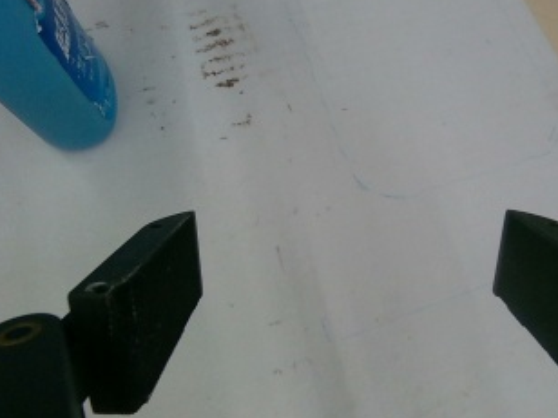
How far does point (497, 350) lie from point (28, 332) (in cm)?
25.4

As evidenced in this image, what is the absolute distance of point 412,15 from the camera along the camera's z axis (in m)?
0.311

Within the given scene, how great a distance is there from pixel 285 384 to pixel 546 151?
24.9 cm

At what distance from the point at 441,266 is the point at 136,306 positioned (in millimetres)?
222

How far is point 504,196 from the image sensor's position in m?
0.266

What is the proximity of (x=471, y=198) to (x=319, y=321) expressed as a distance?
0.136 metres

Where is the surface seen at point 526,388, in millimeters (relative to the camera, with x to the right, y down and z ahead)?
(152, 111, 228)

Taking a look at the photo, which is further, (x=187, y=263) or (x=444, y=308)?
(x=444, y=308)

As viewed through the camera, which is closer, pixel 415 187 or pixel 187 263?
pixel 187 263

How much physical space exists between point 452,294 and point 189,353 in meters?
0.166

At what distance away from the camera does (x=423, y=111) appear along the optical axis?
284 mm

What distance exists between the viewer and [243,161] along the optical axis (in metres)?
0.268

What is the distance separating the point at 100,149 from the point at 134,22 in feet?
0.340

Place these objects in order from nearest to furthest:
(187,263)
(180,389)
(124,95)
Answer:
(187,263), (180,389), (124,95)

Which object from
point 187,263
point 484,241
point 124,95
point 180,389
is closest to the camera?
point 187,263

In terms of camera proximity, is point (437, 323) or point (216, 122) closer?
point (437, 323)

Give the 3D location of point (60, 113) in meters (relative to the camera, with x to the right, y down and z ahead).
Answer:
(-0.119, -0.053, 0.226)

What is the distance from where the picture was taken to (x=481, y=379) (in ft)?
0.752

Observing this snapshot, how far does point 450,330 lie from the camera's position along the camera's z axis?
23.7 centimetres

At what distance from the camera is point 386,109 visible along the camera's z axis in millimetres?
283

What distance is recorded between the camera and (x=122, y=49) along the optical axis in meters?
0.292

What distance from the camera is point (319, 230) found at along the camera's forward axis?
255 millimetres

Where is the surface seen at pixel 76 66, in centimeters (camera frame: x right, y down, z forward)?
(-10.7, -7.6, 21.9)
